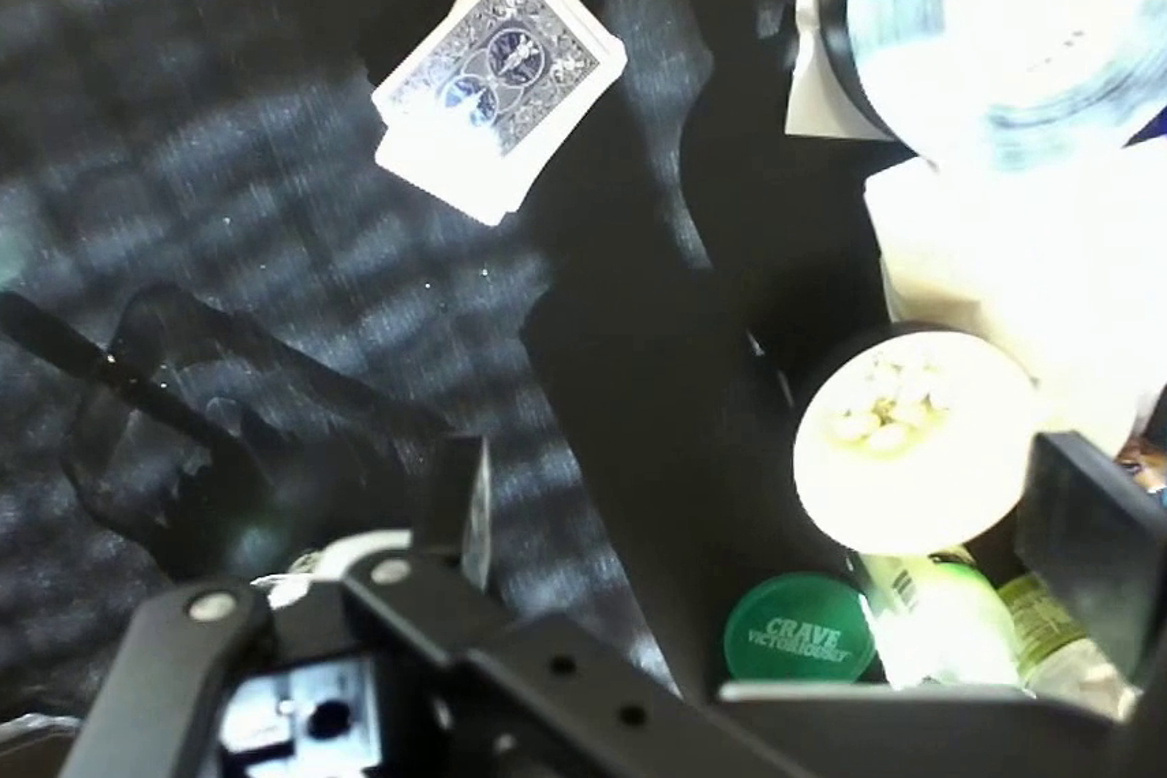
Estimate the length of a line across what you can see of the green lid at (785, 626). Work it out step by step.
Physical size: about 8.2 cm
Edge pixels: (725, 625), (870, 628)
Apparent size = sqrt((870 - 725)^2 + (628 - 625)^2) = 145 px
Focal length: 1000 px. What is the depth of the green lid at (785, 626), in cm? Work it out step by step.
Depth = focal length * physical size / apparent size = 1000 * 8.2 / 145 = 56.6 cm
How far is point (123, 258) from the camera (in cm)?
47.6
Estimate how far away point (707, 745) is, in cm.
8.0
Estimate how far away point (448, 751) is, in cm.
10.1
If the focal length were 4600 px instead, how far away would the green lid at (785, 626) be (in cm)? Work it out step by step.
Depth = focal length * physical size / apparent size = 4600 * 8.2 / 145 = 260.1 cm
